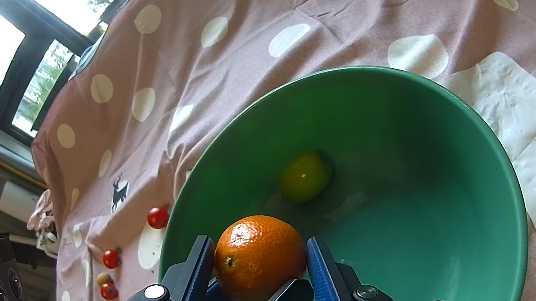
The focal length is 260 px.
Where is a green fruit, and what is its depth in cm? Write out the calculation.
Location: (304, 176)
Opposite edges: (284, 199), (325, 157)
Apparent size = √((325 - 284)² + (199 - 157)²) = 59 px
Real size ≈ 4.5 cm
Distance from the camera = focal length · real size / apparent size = 260 · 4.5 / 59 = 19.8 cm
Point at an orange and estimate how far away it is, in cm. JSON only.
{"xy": [258, 257], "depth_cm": 10.2}
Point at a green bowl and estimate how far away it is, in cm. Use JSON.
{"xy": [476, 147], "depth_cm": 8.8}
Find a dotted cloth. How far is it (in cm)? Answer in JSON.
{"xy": [245, 23], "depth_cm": 39.6}
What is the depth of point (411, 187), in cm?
15.4
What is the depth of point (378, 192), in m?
0.17
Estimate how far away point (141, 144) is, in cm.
45.4
